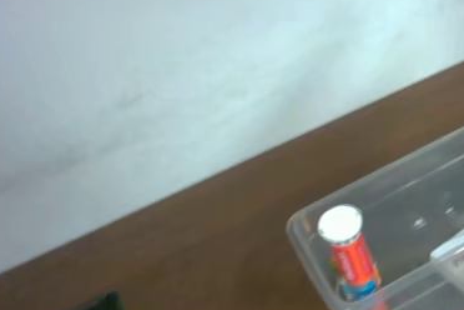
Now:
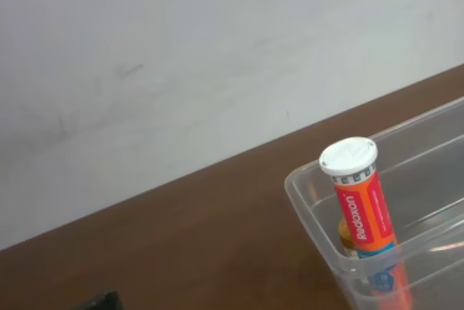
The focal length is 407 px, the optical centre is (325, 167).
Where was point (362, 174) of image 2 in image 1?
[350, 239]
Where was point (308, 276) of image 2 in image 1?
[306, 290]
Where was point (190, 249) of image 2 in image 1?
[201, 264]
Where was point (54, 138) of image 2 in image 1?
[64, 164]
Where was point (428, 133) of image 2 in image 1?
[400, 176]
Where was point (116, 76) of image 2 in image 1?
[119, 107]
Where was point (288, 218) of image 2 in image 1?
[284, 235]
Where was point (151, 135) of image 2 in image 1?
[152, 156]
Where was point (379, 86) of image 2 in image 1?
[356, 100]
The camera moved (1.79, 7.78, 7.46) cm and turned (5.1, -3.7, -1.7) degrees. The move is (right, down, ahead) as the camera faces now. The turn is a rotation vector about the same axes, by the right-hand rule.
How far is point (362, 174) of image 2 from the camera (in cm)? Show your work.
In image 1: (350, 239)
Lens distortion: small
Without the rotation = (350, 239) rotated by (-5.1, 3.7, 1.7) degrees = (375, 279)
Disparity in y = 279 − 174 = 105 px
Pixels from centre = 279 − 167 = 112 px
Depth = (focal length × move down − pixels from centre × move ahead) / disparity = (407 × 7.78 − 112 × 7.46) / 105 = (3166.46 − 835.52) / 105 = 2330.94 / 105 = 22.2 cm
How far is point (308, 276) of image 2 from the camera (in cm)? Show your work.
In image 1: (306, 290)
Lens distortion: small
Without the rotation = (306, 290) rotated by (-5.1, 3.7, 1.7) degrees = (328, 330)
Disparity in y = 330 − 276 = 54 px
Pixels from centre = 330 − 167 = 163 px
Depth = (focal length × move down − pixels from centre × move ahead) / disparity = (407 × 7.78 − 163 × 7.46) / 54 = (3166.46 − 1215.98) / 54 = 1950.48 / 54 = 36.1 cm
